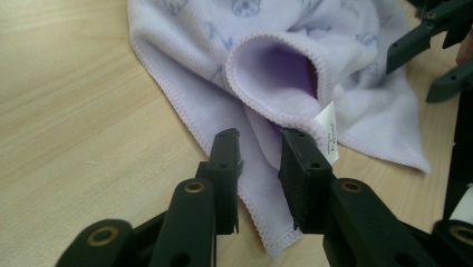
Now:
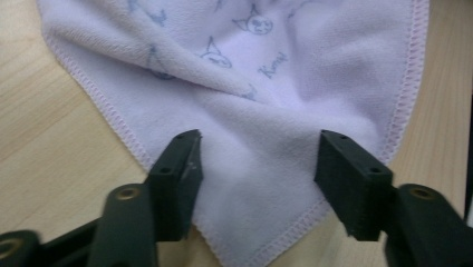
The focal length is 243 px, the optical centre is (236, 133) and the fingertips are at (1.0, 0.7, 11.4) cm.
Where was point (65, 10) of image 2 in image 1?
[154, 22]
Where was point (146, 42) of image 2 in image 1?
[216, 63]
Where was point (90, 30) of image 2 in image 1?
[173, 42]
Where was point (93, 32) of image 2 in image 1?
[175, 44]
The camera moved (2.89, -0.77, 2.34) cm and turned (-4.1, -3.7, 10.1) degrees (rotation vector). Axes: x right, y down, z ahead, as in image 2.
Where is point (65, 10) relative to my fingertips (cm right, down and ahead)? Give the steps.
In image 1: (154, 22)
Lens distortion: small
Without the rotation = (154, 22) rotated by (4.1, 3.7, -10.1) degrees = (149, 18)
Parallax in x = 149 - 65 = 84 px
Pixels from centre = 149 - 236 = -87 px
Depth = (focal length * move right - pixels from centre * move ahead) / parallax = (243 * 2.89 - (-87) * 2.34) / 84 = (702.27 - (-203.58)) / 84 = 905.85 / 84 = 10.8 cm
Right of the camera ~ -7.7 cm
Down from the camera ~ -5.6 cm
Offset = (right, down, depth) - fingertips = (-7.7, -5.6, 10.8) - (1.0, 0.7, 11.4) = (-8.7, -6.3, -0.6) cm
If I closed now, would that point be between the fingertips? no
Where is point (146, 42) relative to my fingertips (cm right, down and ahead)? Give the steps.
In image 1: (216, 63)
Lens distortion: small
Without the rotation = (216, 63) rotated by (4.1, 3.7, -10.1) degrees = (218, 48)
Parallax in x = 218 - 146 = 72 px
Pixels from centre = 218 - 236 = -18 px
Depth = (focal length * move right - pixels from centre * move ahead) / parallax = (243 * 2.89 - (-18) * 2.34) / 72 = (702.27 - (-42.12)) / 72 = 744.39 / 72 = 10.3 cm
Right of the camera = (x - centre x) * depth / focal length = (146 - 236) * 10.3 / 243 = -3.8 cm
Down from the camera = (y - centre y) * depth / focal length = (42 - 133) * 10.3 / 243 = -3.9 cm
Offset = (right, down, depth) - fingertips = (-3.8, -3.9, 10.3) - (1.0, 0.7, 11.4) = (-4.8, -4.6, -1.1) cm
If I closed now, would that point be between the fingertips? no
